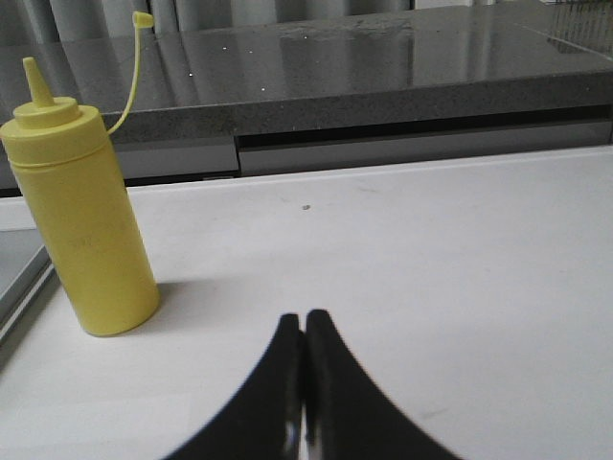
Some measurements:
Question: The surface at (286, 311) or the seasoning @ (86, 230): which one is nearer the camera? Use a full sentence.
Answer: Of the surface at (286, 311) and the seasoning @ (86, 230), nearest the camera position is the seasoning @ (86, 230).

